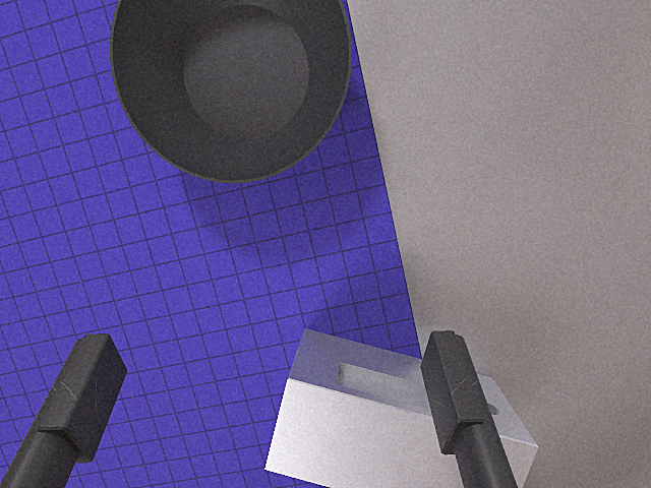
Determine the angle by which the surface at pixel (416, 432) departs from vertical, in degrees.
about 90 deg
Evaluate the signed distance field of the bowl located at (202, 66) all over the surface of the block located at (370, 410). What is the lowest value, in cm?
about 7.3 centimeters
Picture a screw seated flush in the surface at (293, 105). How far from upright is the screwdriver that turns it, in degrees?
about 1 deg
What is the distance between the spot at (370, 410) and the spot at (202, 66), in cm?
about 15.5 centimeters
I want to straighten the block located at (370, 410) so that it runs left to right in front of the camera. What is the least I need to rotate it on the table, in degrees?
about 14 deg
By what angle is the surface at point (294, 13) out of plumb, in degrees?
about 41 deg
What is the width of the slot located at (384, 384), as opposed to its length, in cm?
about 1.9 centimeters
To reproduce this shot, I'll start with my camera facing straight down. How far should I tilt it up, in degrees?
about 11 deg
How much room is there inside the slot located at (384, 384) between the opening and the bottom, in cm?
about 0.5 centimeters
